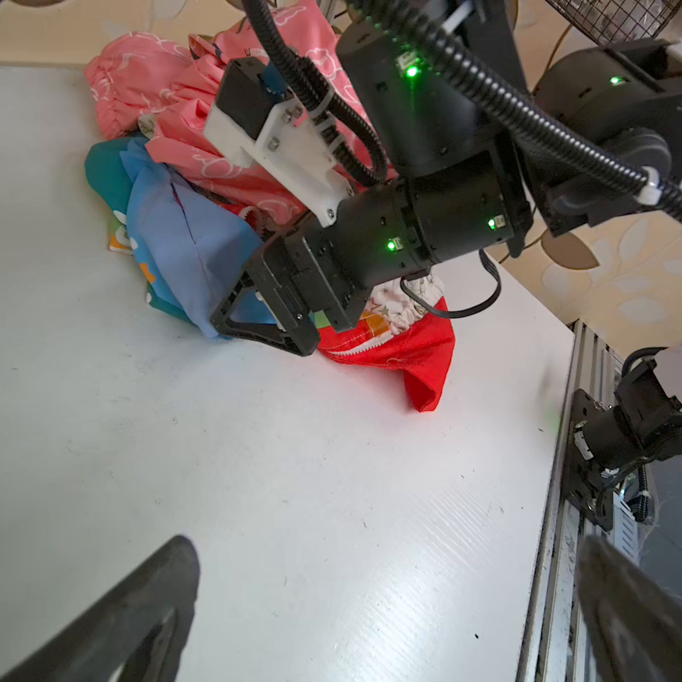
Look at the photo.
- Teleop check — nudging the hand 15 cm forward, would it still be short of the salmon-pink cloth near column 157, row 77? Return a boolean.
- true
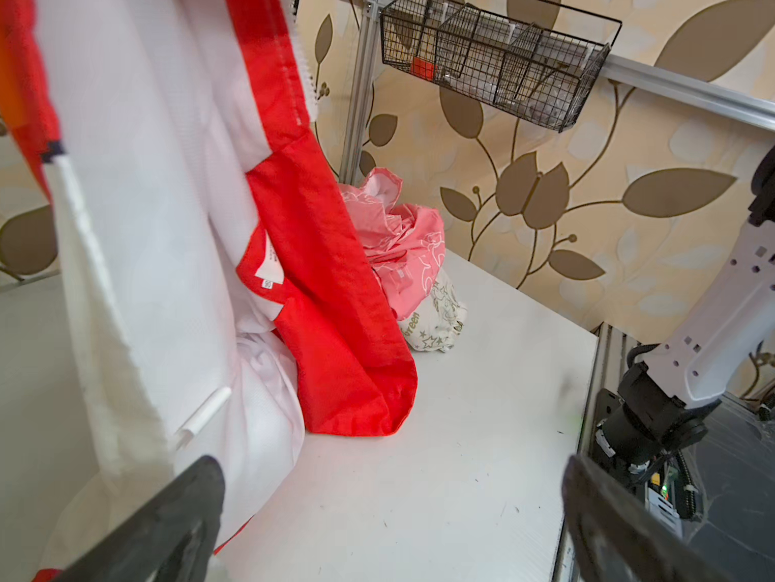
- Teleop check — nudging the hand 80 cm forward, would it still be short of the salmon-pink cloth near column 400, row 231? Return a boolean.
- false
